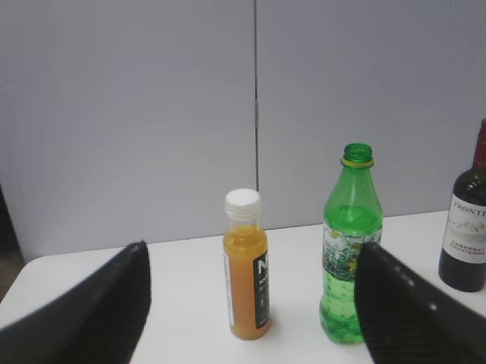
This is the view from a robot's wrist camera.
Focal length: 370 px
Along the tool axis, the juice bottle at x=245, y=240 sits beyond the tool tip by 9.0 inches.
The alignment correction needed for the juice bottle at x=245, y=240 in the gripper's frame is 0.1 inches left and 5.0 inches down.
